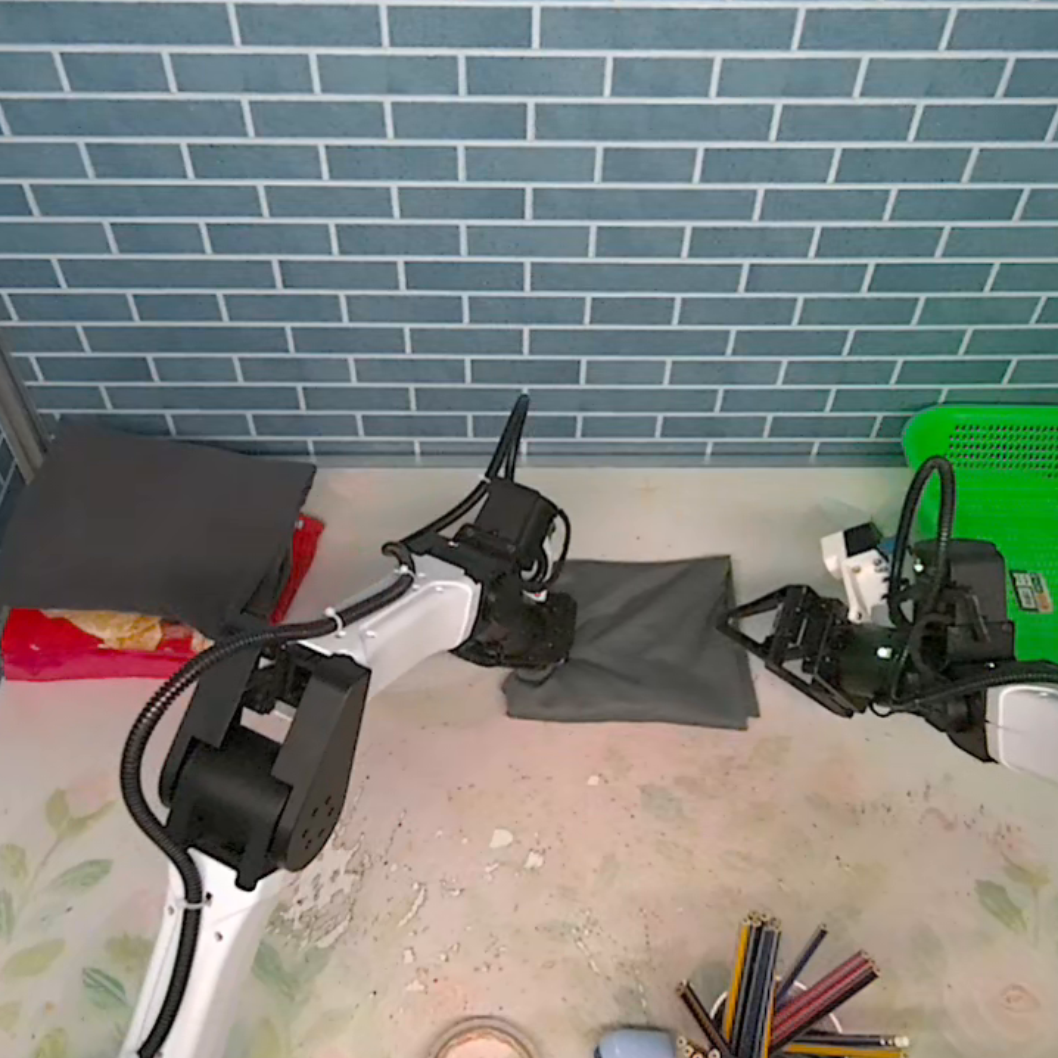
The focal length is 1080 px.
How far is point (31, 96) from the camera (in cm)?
93.7
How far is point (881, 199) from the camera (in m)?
1.020
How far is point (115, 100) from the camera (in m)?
0.943
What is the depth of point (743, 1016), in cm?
75.0
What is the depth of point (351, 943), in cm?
89.0
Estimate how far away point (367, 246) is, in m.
1.055
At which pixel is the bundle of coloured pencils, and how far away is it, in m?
(769, 1035), 0.759 m
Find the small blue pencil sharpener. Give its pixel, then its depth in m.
(619, 1055), 0.793 m
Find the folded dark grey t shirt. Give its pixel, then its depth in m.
(153, 520), 1.012 m
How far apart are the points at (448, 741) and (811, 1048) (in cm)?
41.2
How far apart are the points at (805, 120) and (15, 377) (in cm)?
84.4
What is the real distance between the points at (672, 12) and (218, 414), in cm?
64.2
